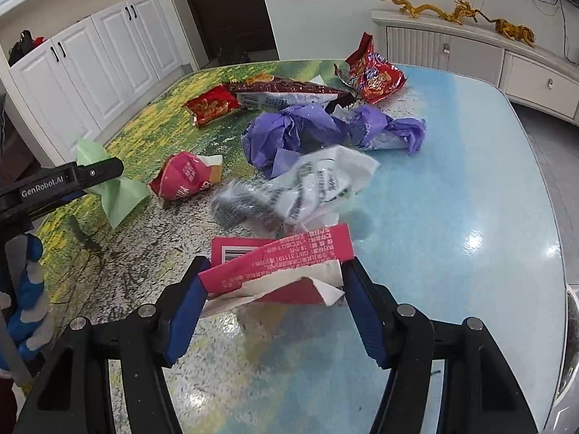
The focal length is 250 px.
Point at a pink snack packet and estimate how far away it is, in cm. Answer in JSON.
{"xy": [186, 178], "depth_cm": 19.6}
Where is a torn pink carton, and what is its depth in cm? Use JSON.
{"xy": [280, 260], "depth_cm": 10.1}
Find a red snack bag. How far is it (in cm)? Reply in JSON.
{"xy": [374, 76], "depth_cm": 24.9}
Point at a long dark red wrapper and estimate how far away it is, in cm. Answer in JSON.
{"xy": [284, 92], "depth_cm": 19.5}
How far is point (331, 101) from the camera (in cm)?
20.6
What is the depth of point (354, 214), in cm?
16.4
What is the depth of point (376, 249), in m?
0.144
